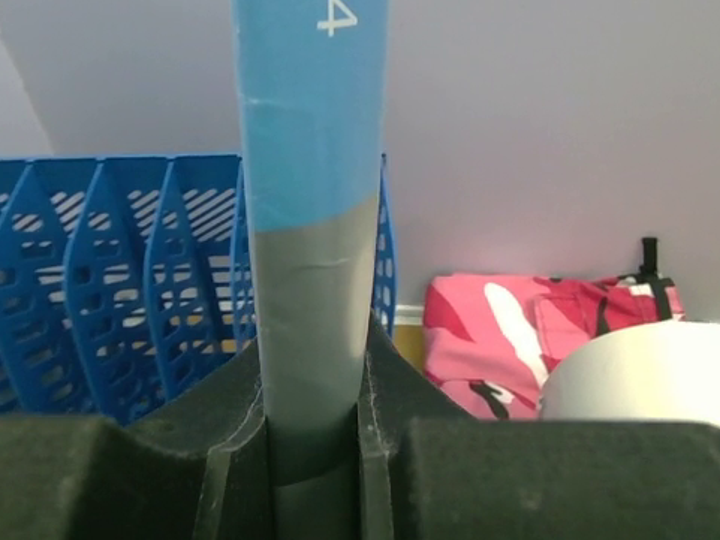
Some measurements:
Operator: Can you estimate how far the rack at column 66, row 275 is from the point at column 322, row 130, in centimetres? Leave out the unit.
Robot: 35.5
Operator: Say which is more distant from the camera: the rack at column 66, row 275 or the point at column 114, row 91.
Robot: point at column 114, row 91
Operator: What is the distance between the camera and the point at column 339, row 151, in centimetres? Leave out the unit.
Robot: 7.3
